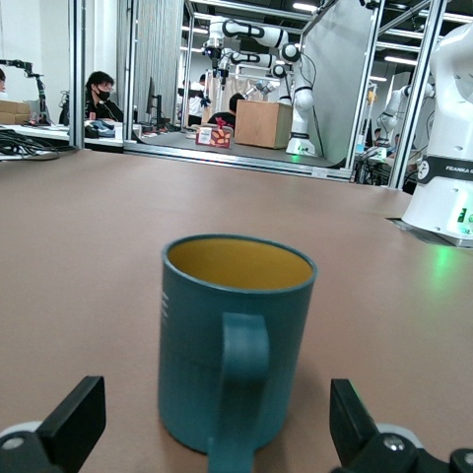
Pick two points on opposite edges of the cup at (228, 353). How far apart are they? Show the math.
True size ≈ 7.0 cm
Endpoints: (160, 351), (297, 356)
Size in pixels = √((297 - 160)² + (356 - 351)²) = 137 px
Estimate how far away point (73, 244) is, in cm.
45.4
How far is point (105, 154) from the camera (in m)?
1.35
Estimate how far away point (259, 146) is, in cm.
279.1
